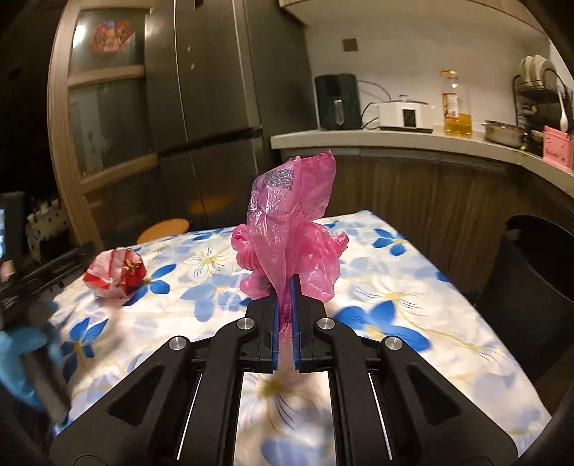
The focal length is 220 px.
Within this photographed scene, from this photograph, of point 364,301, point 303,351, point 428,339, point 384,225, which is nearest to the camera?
point 303,351

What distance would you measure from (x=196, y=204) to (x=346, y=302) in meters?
0.984

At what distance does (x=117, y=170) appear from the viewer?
0.891 metres

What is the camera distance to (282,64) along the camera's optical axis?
32.11 inches

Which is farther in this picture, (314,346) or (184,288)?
(184,288)

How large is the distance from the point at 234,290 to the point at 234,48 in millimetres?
801

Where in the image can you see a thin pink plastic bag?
(291, 237)

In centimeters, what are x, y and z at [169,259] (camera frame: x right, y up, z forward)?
(-20.9, -5.7, 35.5)

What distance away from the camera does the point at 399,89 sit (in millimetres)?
907

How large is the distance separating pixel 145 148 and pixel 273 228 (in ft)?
4.528

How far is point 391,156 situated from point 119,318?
2.694 ft

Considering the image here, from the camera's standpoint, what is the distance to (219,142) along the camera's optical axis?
800mm

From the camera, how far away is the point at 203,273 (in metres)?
0.308

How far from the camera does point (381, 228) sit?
1.343ft

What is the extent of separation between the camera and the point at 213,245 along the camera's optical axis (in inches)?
15.56

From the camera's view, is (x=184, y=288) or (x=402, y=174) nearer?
(x=184, y=288)

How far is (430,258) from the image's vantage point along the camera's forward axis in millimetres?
728

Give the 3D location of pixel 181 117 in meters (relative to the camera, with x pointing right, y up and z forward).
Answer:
(-0.471, 0.506, 0.828)
